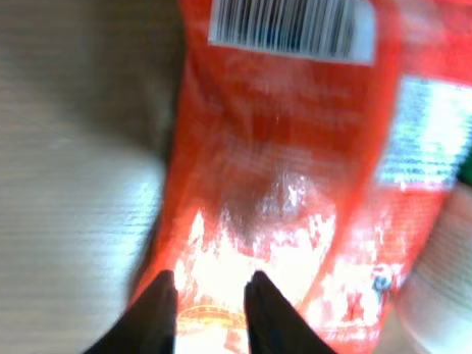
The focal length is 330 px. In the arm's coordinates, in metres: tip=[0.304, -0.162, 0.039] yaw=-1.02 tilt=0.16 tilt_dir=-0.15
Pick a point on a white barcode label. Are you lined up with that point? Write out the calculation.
White barcode label: at (301, 21)
Spot straight below the gripper: (197, 243)
Gap right in the picture ≈ 0.028 m
Gap up in the picture ≈ 0.072 m
Picture right, in the arm's axes = (cos(yaw), sin(yaw)) = (cos(-1.02), sin(-1.02)) = (0.523, -0.852)
Picture up, in the arm's axes = (-sin(yaw), cos(yaw)) = (0.852, 0.523)
Move = gap right × picture right + gap up × picture up = 0.028 × (0.523, -0.852) + 0.072 × (0.852, 0.523) = (0.076, 0.014) m
Goal = tip + move = (0.304, -0.162) + (0.076, 0.014) = (0.380, -0.148) m
Distance to move = √(0.076² + 0.014²) = 0.077 m
Lined up (within 0.02 m)? 0.077 ≥ 0.02, so no
